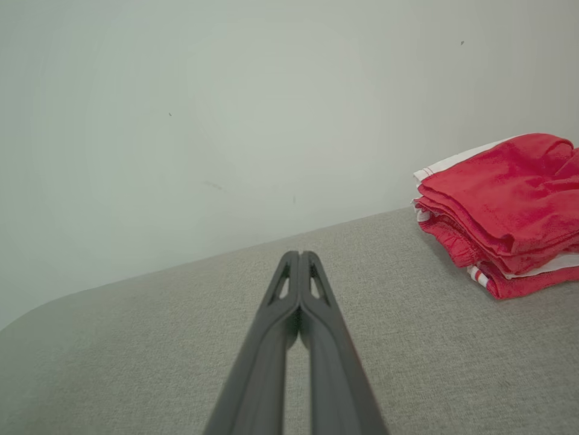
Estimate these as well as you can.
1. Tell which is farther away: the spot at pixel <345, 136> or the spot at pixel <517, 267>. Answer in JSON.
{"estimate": "spot at pixel <345, 136>"}
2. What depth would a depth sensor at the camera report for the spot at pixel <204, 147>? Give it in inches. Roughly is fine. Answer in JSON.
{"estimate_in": 25}
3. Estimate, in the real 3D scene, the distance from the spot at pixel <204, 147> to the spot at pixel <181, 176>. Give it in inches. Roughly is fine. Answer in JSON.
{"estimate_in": 3}
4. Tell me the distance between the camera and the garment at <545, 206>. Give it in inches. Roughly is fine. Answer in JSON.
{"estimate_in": 9}
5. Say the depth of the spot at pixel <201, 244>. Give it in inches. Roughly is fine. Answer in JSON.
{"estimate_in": 29}
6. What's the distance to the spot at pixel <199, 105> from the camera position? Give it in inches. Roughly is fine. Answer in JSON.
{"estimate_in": 24}
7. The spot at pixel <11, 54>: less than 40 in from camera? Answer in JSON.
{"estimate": true}
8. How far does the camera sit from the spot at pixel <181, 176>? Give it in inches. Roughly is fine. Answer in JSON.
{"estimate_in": 27}
